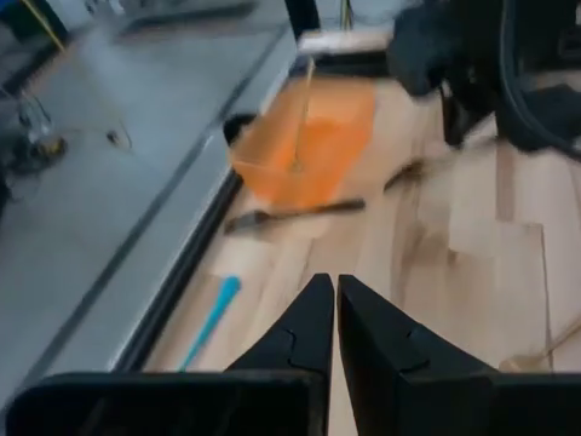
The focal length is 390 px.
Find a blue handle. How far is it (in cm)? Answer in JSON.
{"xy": [231, 284], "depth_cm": 43.2}
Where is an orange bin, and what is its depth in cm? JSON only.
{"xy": [293, 185], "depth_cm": 46.6}
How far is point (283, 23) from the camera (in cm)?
297.1
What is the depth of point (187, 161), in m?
2.105
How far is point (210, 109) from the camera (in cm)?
240.6
